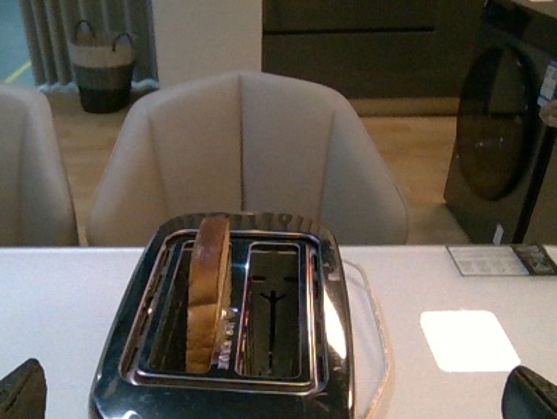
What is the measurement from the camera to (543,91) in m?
1.777

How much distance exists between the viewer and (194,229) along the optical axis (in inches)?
17.64

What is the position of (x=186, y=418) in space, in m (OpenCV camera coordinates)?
(-0.048, 0.109, 0.280)

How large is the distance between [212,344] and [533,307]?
0.500m

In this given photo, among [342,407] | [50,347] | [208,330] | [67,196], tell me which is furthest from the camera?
[67,196]

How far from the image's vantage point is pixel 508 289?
0.722 meters

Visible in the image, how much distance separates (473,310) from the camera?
68.0 centimetres

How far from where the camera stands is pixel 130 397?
290 millimetres

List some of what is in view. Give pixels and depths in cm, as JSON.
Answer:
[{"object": "label", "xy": [506, 261], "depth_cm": 77.2}, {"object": "toaster", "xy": [228, 405], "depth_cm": 28.9}, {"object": "bread", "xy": [210, 285], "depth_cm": 34.2}]

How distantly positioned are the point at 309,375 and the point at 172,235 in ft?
0.601

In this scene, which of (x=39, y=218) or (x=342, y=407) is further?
(x=39, y=218)

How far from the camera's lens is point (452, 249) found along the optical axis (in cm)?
79.6

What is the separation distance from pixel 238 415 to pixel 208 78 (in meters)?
0.733

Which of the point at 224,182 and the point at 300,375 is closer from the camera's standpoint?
the point at 300,375

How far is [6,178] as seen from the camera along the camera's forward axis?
917 millimetres

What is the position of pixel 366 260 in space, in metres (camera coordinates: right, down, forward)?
(0.119, 0.071, 0.770)

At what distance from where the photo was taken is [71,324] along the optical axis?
2.057 feet

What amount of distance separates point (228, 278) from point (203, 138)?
0.565 meters
